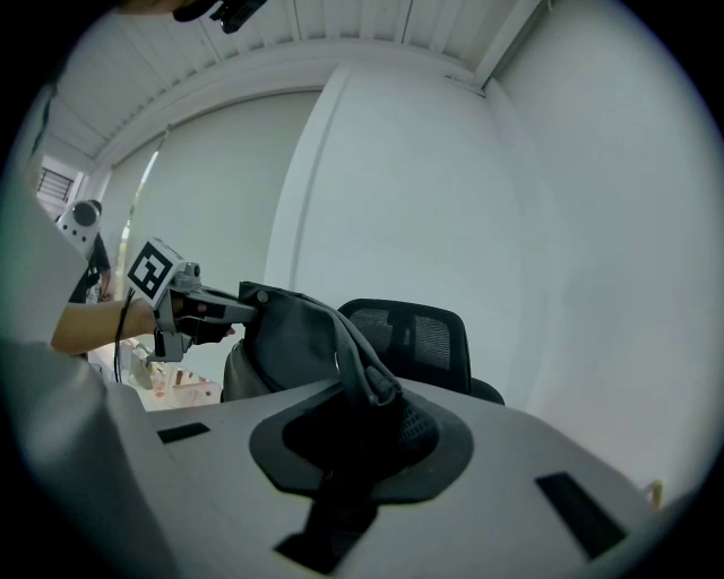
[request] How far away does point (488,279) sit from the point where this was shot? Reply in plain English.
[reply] The depth is 634 mm.
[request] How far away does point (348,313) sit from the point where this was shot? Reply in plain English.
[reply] The depth is 468 mm.
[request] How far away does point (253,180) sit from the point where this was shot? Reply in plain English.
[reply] The depth is 803 mm.
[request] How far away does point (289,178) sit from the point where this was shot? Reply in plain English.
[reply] The depth is 576 mm.
